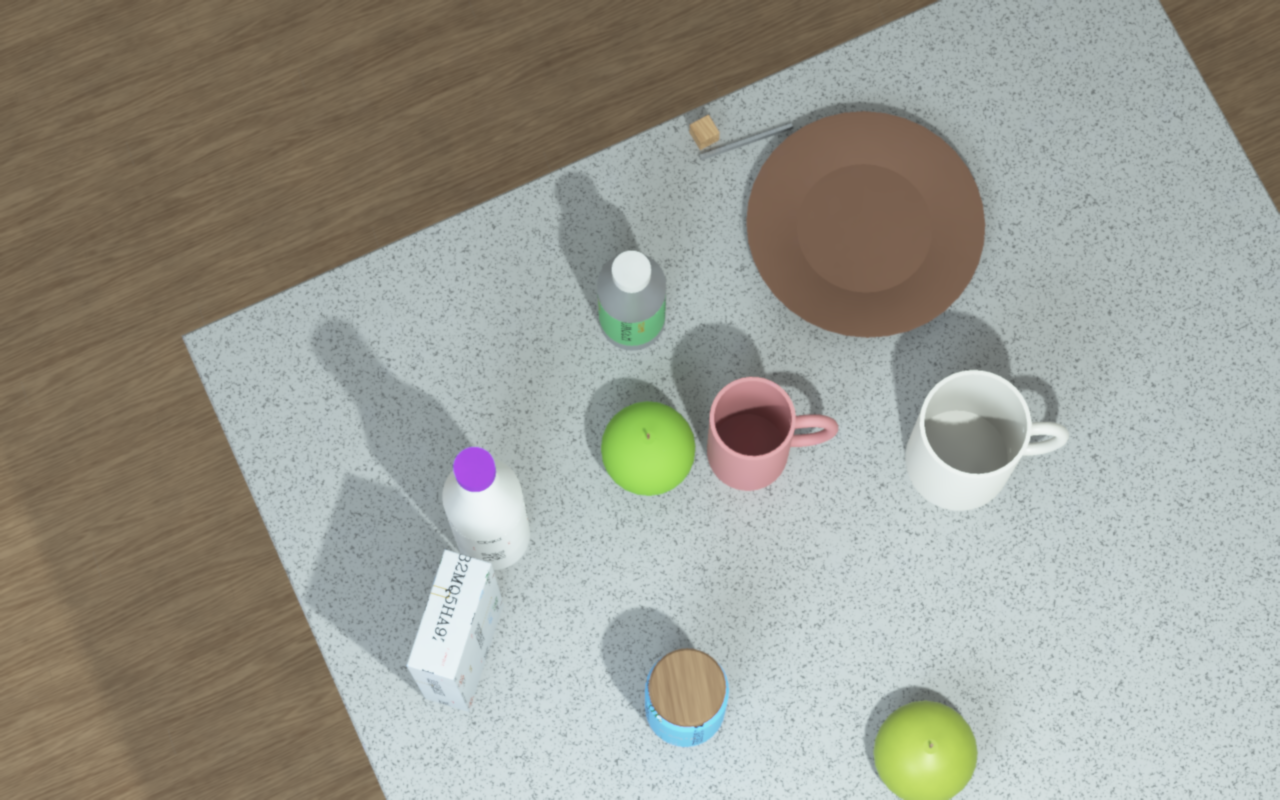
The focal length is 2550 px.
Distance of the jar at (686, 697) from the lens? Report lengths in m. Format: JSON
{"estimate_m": 1.90}
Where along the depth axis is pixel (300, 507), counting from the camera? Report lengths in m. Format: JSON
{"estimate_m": 2.06}
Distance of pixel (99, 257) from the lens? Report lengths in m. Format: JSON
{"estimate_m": 2.98}
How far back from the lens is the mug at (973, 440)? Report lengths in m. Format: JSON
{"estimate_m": 2.07}
